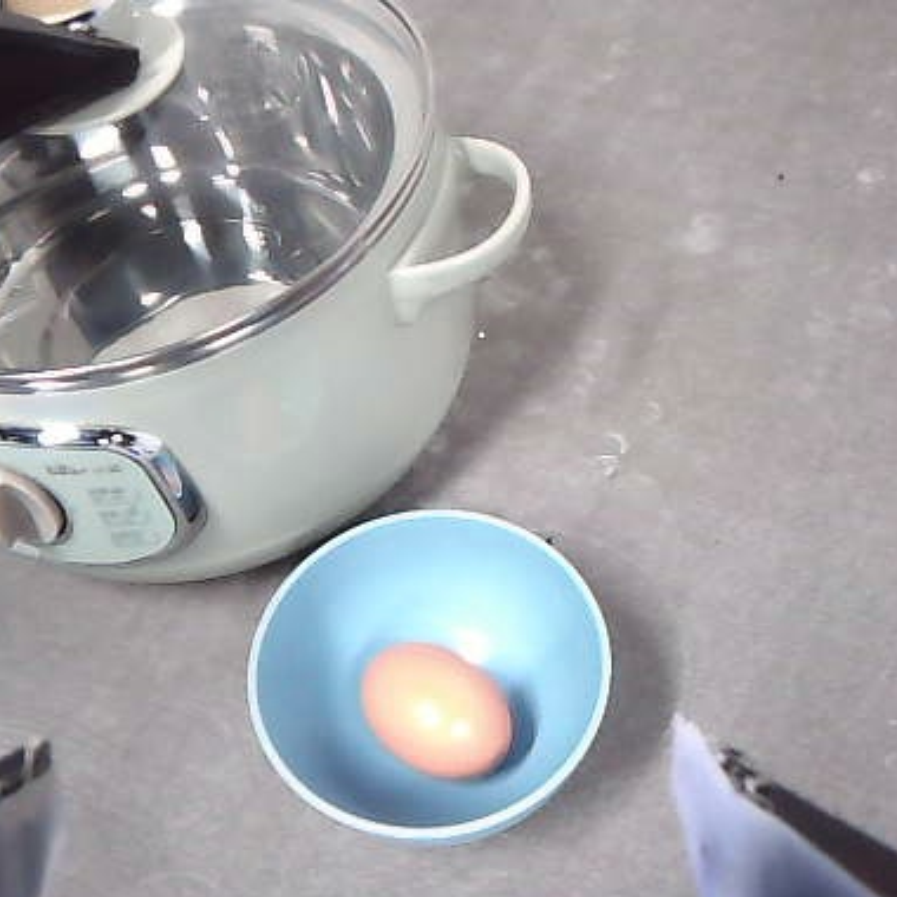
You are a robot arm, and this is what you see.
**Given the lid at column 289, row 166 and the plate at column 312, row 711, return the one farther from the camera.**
lid

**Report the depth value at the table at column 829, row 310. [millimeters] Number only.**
477

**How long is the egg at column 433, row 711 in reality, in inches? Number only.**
2.3

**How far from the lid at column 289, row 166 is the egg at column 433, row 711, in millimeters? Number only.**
262

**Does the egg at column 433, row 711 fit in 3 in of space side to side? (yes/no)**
yes

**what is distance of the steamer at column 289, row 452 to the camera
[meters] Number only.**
0.375

